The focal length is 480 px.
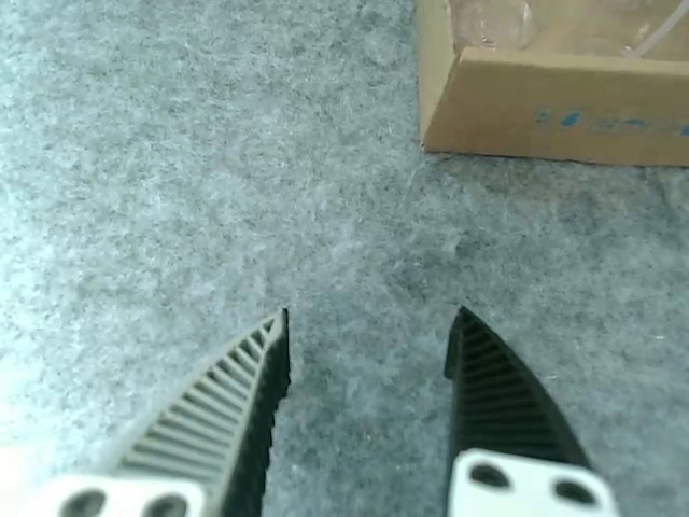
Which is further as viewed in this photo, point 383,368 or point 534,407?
point 383,368

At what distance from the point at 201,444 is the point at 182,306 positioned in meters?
0.099

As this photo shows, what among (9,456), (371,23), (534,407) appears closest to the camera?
(534,407)

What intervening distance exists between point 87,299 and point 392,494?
128mm

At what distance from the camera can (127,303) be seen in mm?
179

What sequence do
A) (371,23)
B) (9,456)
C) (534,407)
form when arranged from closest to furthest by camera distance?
(534,407)
(9,456)
(371,23)

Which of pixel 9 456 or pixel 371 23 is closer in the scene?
pixel 9 456

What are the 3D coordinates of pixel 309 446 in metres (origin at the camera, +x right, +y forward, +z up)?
(-0.012, 0.166, -0.062)

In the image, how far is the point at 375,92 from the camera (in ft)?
0.701

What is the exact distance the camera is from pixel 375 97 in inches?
8.38

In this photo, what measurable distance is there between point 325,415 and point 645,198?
0.511 ft

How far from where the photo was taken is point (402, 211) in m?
0.195

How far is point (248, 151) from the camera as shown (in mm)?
202

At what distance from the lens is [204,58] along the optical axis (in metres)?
0.216

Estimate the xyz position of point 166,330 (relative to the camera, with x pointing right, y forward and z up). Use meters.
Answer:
(-0.064, 0.176, -0.024)

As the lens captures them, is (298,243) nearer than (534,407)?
No

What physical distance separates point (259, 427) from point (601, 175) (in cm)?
17.6

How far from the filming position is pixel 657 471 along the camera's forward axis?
6.51 inches

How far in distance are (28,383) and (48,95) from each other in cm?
12.1

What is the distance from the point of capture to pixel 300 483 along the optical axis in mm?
162

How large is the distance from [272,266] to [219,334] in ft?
0.105

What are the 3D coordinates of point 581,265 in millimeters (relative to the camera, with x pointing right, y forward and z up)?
(93, 189, 0)

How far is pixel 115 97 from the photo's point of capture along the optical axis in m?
0.208
